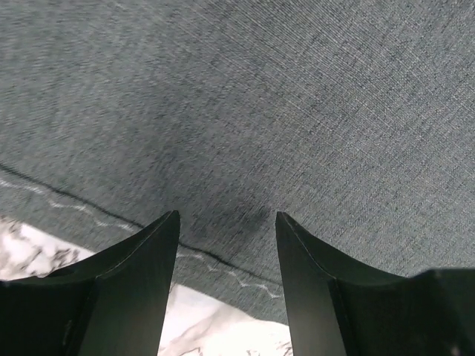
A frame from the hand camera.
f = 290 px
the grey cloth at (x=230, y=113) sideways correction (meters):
right by 0.002
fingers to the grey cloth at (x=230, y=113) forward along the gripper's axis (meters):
0.035
